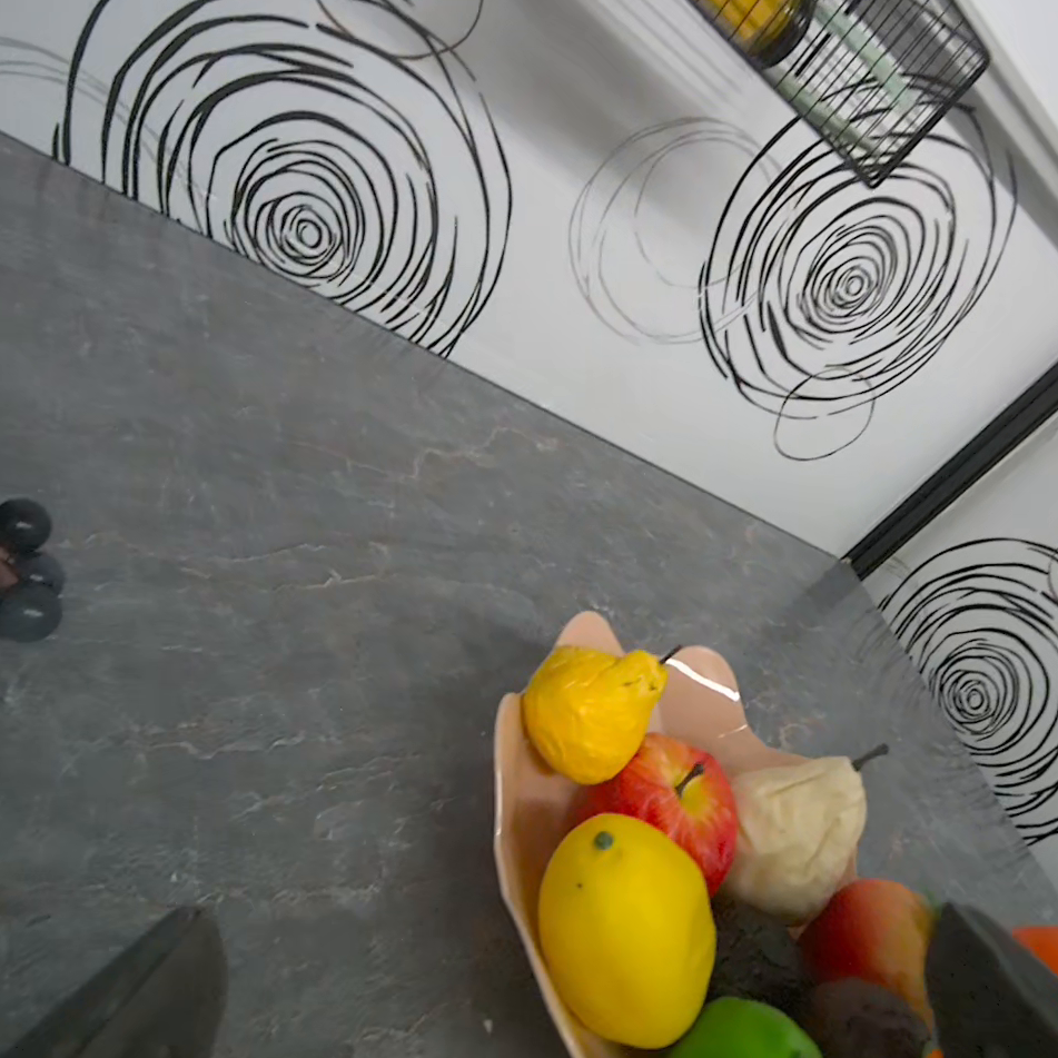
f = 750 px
The physical width of the yellow plastic lemon seen at [625, 907] comes out to 6.3 centimetres.
From the look of it, the peach fruit bowl seen at [700, 717] is 42.0 centimetres from the camera.
